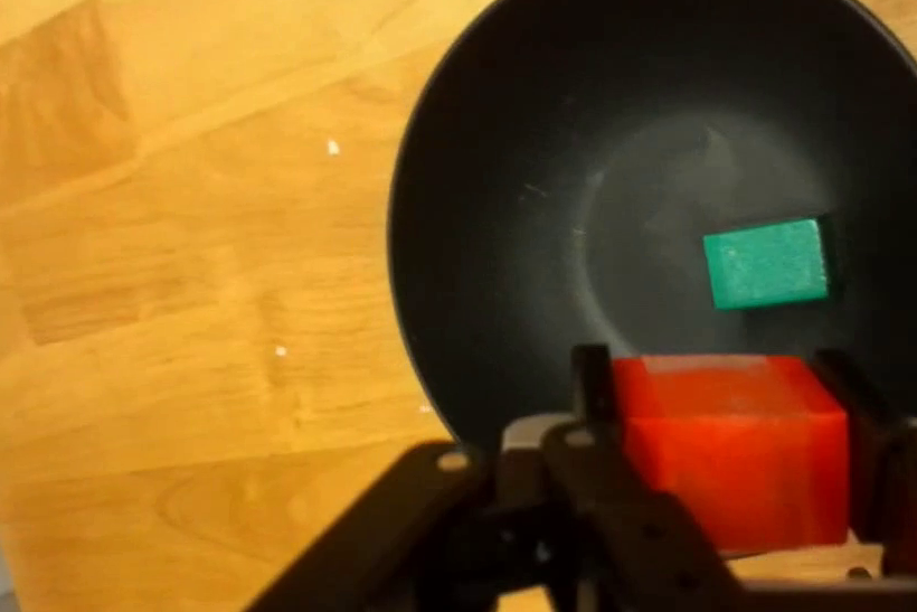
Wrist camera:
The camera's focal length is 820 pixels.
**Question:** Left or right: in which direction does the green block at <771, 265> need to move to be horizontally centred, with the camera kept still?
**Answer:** Left

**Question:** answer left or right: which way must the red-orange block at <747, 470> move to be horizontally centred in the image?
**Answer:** Left

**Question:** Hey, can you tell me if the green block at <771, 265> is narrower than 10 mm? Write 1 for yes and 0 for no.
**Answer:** 0

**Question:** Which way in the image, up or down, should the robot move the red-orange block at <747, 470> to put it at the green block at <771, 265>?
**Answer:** Up

